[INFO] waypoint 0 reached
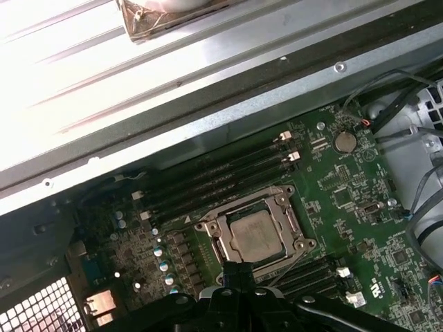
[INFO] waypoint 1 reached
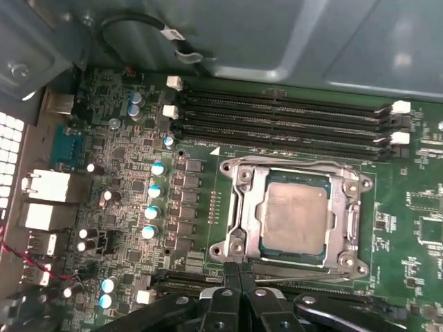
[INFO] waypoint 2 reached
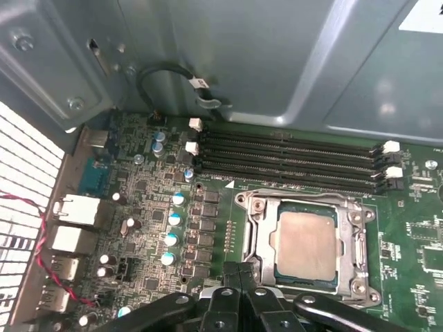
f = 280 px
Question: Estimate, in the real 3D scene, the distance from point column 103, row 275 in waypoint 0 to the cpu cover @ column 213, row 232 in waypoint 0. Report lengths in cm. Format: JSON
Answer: {"value_cm": 11.4}

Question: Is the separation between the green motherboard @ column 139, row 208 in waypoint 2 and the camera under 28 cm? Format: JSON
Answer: {"value": true}

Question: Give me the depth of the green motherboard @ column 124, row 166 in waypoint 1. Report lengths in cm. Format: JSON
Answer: {"value_cm": 18.8}

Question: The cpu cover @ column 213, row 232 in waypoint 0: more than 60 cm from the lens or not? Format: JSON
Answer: {"value": false}

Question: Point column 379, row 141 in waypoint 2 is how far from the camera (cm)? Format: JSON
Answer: {"value_cm": 21.9}

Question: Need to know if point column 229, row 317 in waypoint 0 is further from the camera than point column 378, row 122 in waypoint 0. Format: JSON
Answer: {"value": false}

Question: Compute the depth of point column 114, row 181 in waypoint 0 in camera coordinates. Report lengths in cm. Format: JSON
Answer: {"value_cm": 22.3}

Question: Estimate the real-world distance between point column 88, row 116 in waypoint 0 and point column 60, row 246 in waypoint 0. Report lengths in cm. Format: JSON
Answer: {"value_cm": 14.7}

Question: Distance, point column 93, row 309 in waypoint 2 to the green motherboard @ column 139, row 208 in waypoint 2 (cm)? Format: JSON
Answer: {"value_cm": 7.1}

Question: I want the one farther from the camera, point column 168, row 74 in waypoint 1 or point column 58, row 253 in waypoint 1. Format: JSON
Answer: {"value": "point column 168, row 74 in waypoint 1"}

